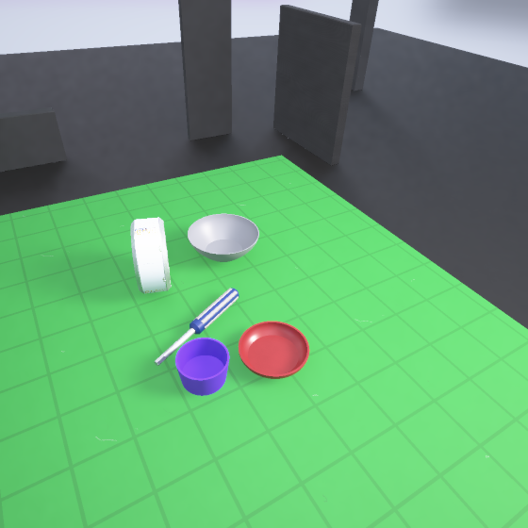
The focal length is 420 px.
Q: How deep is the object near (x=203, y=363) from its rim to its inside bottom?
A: 22 mm
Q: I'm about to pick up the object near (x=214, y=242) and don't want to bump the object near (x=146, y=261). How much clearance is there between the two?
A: 27 mm
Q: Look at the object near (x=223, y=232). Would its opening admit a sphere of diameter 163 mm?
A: No
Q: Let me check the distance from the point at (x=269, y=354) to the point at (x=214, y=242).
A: 200 mm
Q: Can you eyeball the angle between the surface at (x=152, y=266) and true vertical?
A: 21°
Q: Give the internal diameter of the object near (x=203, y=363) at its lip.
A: 46 mm
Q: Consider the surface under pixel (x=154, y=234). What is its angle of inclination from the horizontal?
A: 21°
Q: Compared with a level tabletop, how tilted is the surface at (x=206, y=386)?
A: 83°
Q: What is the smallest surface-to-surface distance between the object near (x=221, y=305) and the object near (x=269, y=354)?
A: 40 mm
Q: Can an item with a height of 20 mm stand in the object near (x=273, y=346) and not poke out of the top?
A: No
